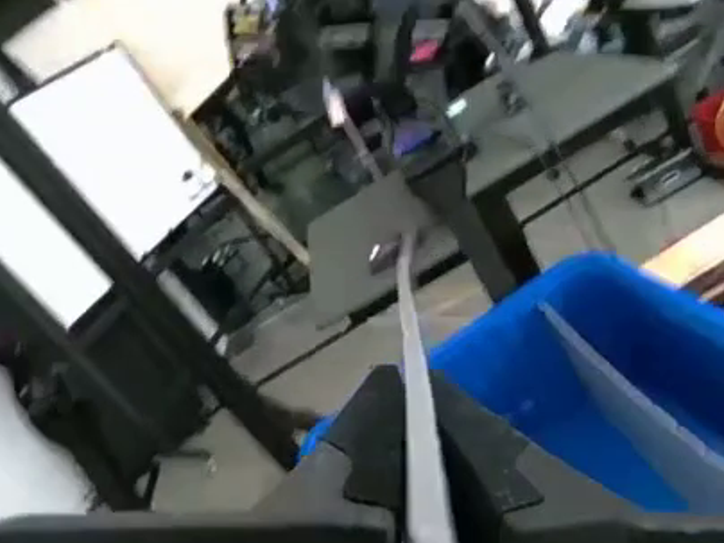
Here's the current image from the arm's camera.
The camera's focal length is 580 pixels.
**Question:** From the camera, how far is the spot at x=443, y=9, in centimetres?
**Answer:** I'd estimate 47.9cm.

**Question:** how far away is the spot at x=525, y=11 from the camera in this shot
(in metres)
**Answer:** Estimated at 1.380m.

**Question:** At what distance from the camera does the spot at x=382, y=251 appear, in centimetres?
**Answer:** 118.2cm, roughly.

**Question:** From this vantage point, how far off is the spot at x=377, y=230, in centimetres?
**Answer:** I'd say 128.8cm.

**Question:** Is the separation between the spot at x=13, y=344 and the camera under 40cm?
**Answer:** no

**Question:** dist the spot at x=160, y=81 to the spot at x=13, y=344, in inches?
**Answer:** About 100.3in, straight-line.

